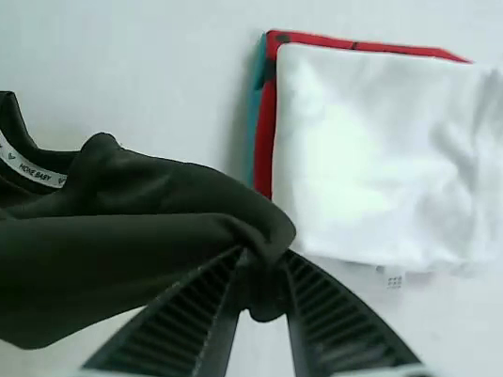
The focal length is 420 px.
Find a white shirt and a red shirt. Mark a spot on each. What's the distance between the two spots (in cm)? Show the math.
White shirt: at (390, 159), depth ≈ 25.7 cm
Red shirt: at (267, 130), depth ≈ 26.6 cm
Offset across the image ≈ 7.7 cm
Depth offset = 26.6 - 25.7 = 0.9 cm
Total distance = √(offset across the image² + depth offset²) = √(7.7² + 0.9²) = 7.8 cm
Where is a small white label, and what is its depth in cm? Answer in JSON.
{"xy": [29, 170], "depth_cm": 23.3}
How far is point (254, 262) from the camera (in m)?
0.129
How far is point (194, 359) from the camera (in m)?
0.085
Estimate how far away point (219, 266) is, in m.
0.120
